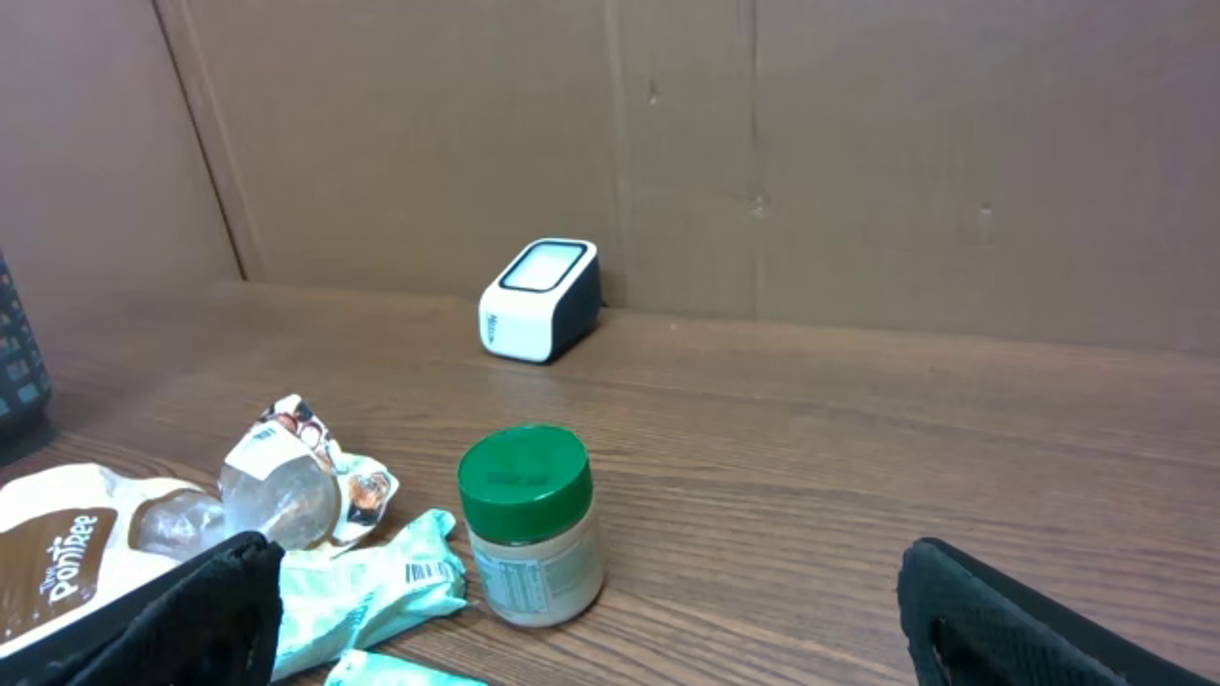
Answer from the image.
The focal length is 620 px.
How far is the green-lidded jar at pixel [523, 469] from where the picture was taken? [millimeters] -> 304
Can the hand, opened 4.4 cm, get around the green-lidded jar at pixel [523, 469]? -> Nope
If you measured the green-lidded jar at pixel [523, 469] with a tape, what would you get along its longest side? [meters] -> 0.101
